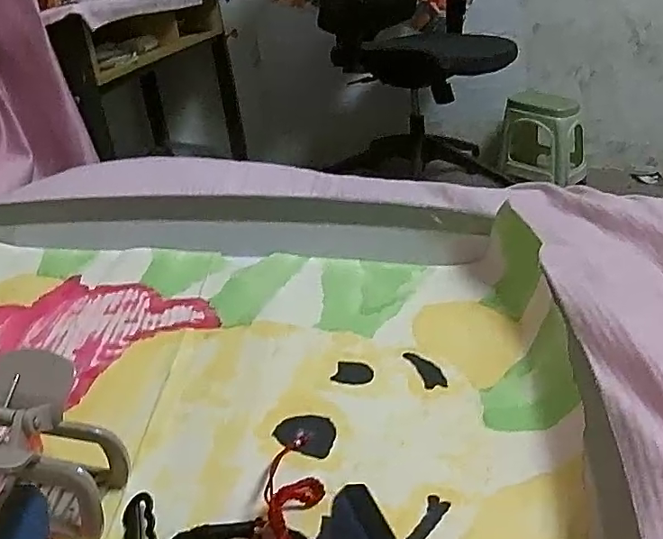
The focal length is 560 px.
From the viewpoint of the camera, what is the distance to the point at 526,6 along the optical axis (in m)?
1.77

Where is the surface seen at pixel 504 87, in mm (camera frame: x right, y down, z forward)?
(667, -675, 1923)

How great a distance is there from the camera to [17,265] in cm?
29.8

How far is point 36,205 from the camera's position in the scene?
31.0 cm

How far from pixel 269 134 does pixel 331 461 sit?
197.5 cm

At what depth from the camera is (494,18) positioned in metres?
1.81

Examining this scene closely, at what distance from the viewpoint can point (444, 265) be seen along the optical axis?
0.31m

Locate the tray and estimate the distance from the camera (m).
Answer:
(224, 215), 0.312 m

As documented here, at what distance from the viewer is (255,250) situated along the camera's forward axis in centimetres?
31.1

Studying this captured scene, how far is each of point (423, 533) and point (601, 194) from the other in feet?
1.22

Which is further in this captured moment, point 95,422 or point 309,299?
point 309,299

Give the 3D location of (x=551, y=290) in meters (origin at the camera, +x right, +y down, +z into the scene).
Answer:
(0.100, 0.006, 0.235)

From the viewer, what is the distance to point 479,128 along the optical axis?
2001 mm

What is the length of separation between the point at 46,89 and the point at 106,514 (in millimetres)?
851

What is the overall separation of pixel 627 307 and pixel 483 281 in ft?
0.28

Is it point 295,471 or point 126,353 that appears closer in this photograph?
point 295,471

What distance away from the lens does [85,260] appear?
30.5cm

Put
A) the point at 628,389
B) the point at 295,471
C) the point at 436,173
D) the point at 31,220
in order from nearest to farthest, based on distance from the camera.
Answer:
the point at 295,471 → the point at 628,389 → the point at 31,220 → the point at 436,173
